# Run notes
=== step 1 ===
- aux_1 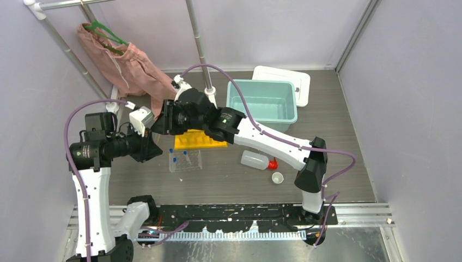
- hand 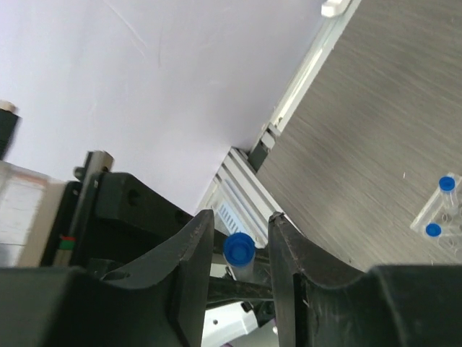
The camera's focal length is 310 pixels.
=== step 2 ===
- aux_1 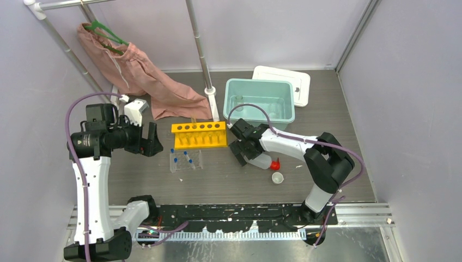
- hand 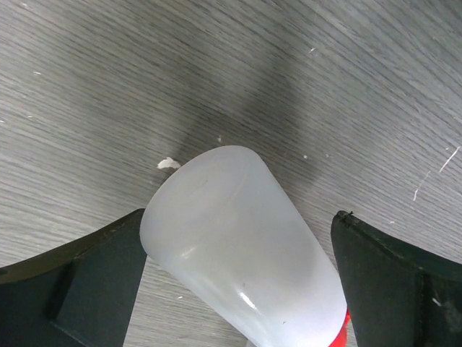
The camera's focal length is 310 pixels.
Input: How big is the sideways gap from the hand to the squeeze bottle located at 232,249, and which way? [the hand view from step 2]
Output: It's 0.2 cm left.
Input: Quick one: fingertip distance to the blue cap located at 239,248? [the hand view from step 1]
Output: The gap is 2.9 cm.
